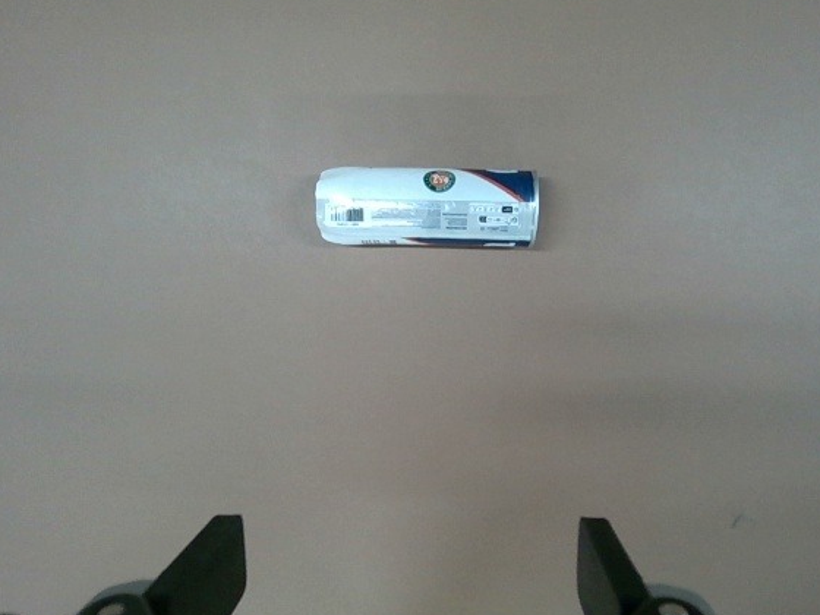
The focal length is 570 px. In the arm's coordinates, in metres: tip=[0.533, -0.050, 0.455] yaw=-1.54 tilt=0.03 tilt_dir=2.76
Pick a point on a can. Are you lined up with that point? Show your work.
Can: pixel (365, 205)
Where the gripper would land: (443, 342)
Gap right in the image ≈ -0.069 m
Gap up in the image ≈ 0.140 m
Image right, in the arm's axes = (cos(yaw), sin(yaw)) = (cos(-1.54), sin(-1.54)) = (0.031, -1.000)
Image up, in the arm's axes = (-sin(yaw), cos(yaw)) = (1.000, 0.031)
Move = gap right × image right + gap up × image up = -0.069 × (0.031, -1.000) + 0.140 × (1.000, 0.031) = (0.138, 0.073) m
Target = tip + move = (0.533, -0.050) + (0.138, 0.073) = (0.671, 0.023) m
Distance to move = √(0.138² + 0.073²) = 0.156 m
Lined up (within 0.02 m)? 0.156 ≥ 0.02, so no
